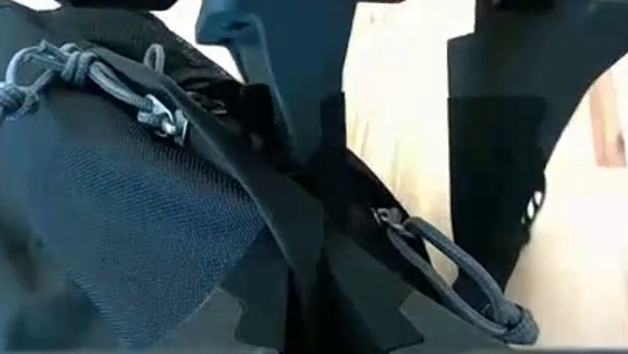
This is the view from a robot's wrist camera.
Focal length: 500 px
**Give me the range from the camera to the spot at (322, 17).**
105 mm

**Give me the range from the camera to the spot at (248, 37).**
109 mm

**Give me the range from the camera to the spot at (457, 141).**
150 mm

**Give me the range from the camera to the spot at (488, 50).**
141 mm

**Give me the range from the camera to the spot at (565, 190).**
273 mm

